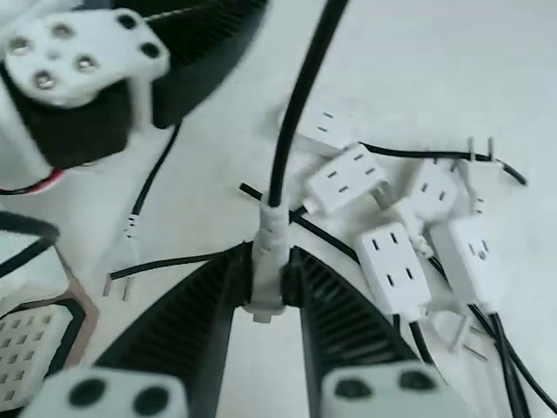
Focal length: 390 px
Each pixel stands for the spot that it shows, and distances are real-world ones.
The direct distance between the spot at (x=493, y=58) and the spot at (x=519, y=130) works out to 2.6 inches.
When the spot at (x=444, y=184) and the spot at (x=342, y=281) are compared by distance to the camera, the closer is the spot at (x=342, y=281).
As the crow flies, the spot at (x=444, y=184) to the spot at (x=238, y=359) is 6.8 inches.
